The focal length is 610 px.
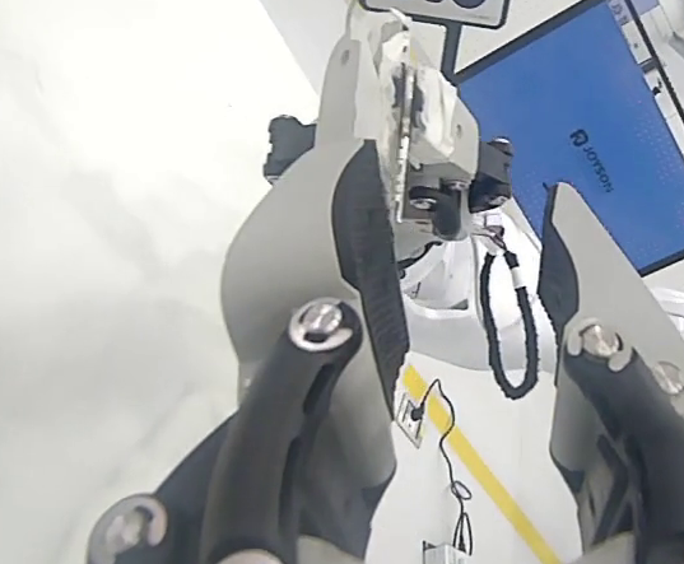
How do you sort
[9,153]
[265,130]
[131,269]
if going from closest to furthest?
[9,153], [131,269], [265,130]

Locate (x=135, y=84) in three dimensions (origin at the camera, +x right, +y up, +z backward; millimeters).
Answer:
(-150, 145, -472)

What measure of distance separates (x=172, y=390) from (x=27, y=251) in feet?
0.370

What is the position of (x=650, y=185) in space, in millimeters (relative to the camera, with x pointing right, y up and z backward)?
(1643, 505, -3010)

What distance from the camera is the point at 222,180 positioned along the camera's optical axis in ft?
1.698

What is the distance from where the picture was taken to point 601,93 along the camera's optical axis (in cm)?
283.8

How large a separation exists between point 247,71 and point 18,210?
311 mm

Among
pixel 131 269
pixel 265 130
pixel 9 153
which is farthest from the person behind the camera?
pixel 265 130

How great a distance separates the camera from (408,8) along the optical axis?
0.847 feet

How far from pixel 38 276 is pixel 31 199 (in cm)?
4.6

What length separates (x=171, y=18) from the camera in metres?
0.537

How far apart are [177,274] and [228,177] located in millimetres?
119

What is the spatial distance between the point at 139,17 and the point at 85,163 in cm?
16.6

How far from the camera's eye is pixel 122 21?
486mm

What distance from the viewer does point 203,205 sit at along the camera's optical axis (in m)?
0.488

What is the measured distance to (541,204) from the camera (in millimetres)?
3282

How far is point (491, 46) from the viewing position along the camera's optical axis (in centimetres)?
289.2

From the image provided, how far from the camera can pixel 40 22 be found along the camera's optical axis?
0.417 m

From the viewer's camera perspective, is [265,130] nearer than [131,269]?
No

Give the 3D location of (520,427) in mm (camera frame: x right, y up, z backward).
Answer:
(732, -609, -2523)

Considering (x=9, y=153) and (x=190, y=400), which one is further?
(x=190, y=400)

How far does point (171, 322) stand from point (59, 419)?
0.097 m
